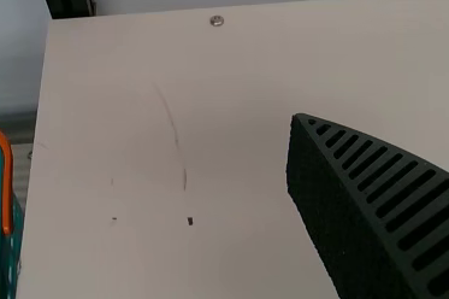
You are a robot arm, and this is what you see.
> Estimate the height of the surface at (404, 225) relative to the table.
about 26.1 cm
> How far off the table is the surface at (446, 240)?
about 26.4 cm
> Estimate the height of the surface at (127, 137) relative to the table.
about 0.0 cm
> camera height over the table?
about 34.2 cm
